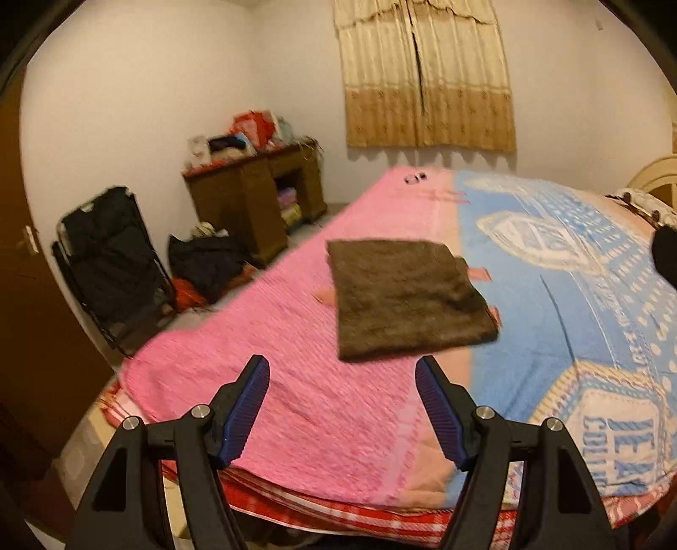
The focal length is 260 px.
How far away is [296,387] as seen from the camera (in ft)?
0.79

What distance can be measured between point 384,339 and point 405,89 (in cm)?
213.1

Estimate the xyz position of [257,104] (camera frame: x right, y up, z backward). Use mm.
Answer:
(-785, 1744, -1887)

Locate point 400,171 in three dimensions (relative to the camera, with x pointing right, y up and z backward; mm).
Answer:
(303, 594, -1175)

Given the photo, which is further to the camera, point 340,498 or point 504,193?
point 504,193

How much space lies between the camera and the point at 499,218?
56.0cm

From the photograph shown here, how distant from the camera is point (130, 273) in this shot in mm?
1030

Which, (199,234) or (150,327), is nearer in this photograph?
(150,327)

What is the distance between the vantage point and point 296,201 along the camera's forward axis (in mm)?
2105

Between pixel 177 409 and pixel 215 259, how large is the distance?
143.5cm

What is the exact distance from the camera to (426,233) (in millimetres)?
511

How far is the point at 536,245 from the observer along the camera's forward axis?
43.0 centimetres

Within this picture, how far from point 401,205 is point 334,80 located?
189.8cm

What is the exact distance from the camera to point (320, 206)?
233.0cm

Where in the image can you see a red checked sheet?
[339, 514]

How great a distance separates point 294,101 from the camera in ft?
6.29

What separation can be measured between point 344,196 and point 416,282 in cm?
219.2

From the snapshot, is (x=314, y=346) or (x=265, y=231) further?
(x=265, y=231)
